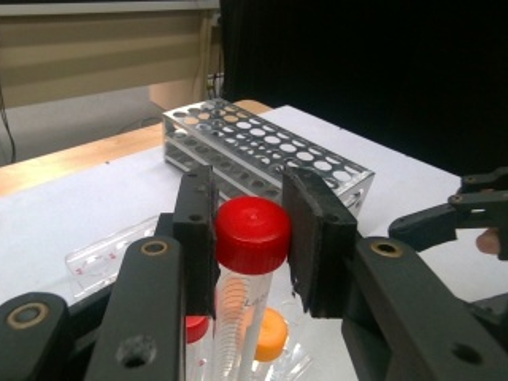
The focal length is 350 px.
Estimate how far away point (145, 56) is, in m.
1.663
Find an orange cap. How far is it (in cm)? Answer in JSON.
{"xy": [275, 326], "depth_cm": 14.8}
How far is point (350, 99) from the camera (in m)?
1.249
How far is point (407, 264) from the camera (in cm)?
6.5
